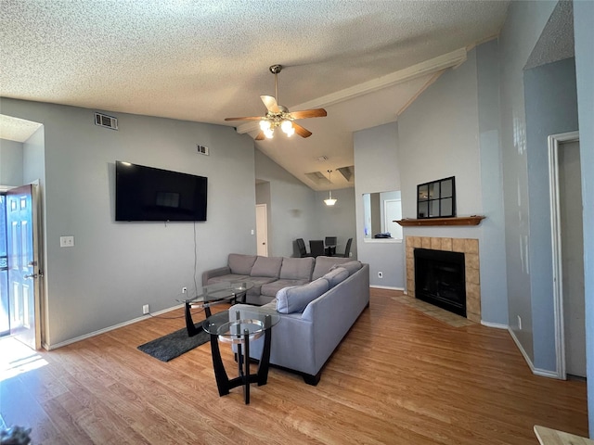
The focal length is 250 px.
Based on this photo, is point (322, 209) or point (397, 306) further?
point (322, 209)

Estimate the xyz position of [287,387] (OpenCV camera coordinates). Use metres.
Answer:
(-0.08, 1.37, 2.07)

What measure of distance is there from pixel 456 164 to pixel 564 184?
1.45 meters

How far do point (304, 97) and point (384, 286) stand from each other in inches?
151

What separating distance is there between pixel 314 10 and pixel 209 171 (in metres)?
3.30

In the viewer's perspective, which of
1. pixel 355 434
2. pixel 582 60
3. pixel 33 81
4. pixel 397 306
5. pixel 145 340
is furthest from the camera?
pixel 397 306

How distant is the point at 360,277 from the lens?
3422mm

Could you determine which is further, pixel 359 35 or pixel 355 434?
pixel 359 35

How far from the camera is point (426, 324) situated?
10.6ft

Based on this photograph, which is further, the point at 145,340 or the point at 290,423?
the point at 145,340

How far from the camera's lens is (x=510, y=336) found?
2.81 metres

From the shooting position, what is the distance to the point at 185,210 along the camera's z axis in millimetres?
4215

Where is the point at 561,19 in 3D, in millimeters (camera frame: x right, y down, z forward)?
(1659, -1270, 1554)

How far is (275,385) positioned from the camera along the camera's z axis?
2098mm

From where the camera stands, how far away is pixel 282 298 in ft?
7.23

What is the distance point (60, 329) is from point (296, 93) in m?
4.39

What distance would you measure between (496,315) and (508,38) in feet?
10.1

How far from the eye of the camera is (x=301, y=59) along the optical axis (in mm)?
2867

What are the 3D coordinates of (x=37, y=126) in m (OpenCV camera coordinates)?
(-3.01, -1.12, 2.88)

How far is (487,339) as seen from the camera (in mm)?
2760

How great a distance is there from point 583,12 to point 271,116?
2356 millimetres

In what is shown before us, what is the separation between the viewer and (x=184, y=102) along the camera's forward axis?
11.3 ft

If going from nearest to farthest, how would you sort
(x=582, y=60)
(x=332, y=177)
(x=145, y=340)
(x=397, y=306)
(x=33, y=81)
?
(x=582, y=60) → (x=33, y=81) → (x=145, y=340) → (x=397, y=306) → (x=332, y=177)
